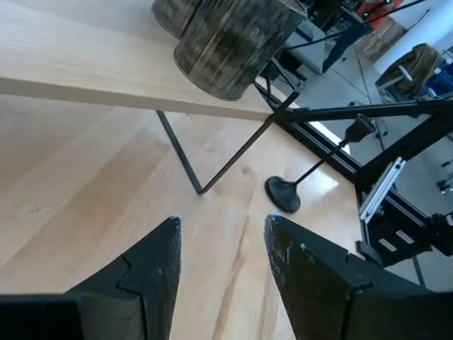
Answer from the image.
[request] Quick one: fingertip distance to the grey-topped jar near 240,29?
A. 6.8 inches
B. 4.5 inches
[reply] A
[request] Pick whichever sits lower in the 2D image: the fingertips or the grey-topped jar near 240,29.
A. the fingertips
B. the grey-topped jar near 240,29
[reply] A
